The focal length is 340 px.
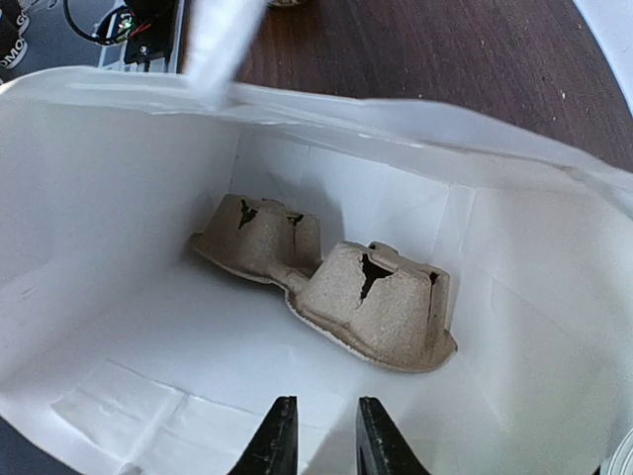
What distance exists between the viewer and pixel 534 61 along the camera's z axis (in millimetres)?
374

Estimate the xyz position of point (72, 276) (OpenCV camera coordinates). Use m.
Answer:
(-0.098, 0.016, 0.106)

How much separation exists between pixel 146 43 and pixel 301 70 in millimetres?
221

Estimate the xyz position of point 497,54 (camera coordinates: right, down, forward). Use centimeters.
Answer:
(24.3, -24.8, 37.2)

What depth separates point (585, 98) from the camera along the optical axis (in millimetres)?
367

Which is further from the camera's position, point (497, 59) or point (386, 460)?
point (497, 59)

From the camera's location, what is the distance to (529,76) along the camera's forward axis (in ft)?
1.208

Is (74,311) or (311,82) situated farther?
(311,82)

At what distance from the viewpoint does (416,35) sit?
1.223 feet

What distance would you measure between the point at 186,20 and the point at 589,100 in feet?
1.981

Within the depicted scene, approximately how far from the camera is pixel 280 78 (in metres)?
0.357

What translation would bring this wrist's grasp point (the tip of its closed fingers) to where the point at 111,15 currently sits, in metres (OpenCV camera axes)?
(-0.336, -0.404, 0.288)

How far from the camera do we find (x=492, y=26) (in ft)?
1.253

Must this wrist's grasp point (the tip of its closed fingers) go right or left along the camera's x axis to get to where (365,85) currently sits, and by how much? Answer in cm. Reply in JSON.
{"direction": "right", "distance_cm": 4.9}

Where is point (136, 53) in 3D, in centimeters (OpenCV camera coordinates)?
(-24.6, -24.2, 35.6)

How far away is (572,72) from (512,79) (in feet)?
0.453

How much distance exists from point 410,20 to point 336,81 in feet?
0.507

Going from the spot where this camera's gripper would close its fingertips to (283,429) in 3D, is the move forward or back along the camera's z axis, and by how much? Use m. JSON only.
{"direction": "back", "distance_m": 0.017}

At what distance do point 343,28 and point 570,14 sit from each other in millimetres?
450

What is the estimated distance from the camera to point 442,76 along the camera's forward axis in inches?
14.27

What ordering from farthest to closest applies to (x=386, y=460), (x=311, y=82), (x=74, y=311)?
1. (x=311, y=82)
2. (x=74, y=311)
3. (x=386, y=460)

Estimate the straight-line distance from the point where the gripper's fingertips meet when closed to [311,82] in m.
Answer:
0.350

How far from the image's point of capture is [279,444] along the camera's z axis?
6.8 cm

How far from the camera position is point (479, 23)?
0.381 m

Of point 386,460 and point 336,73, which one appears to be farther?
point 336,73

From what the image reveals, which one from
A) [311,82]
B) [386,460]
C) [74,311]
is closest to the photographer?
[386,460]

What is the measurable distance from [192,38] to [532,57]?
0.478 meters
